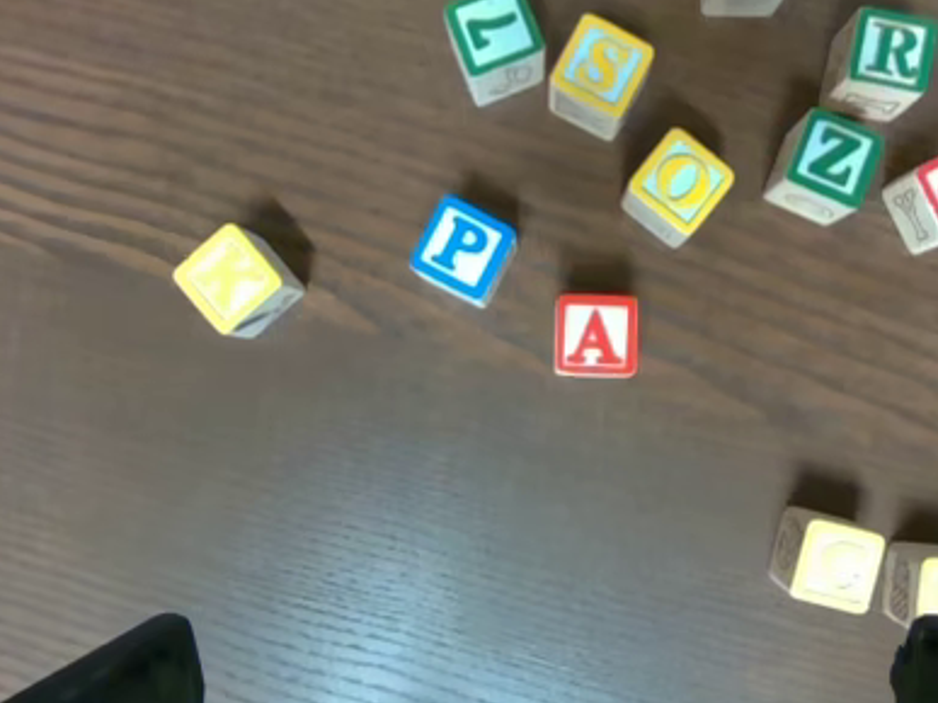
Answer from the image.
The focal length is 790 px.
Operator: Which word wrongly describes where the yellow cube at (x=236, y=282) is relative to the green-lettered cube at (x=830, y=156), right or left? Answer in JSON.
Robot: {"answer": "right"}
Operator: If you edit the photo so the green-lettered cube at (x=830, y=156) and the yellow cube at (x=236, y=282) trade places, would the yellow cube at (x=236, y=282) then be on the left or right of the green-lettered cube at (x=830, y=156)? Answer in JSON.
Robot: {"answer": "right"}
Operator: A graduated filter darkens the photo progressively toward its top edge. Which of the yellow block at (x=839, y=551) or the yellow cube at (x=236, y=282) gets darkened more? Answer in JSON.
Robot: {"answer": "the yellow cube"}
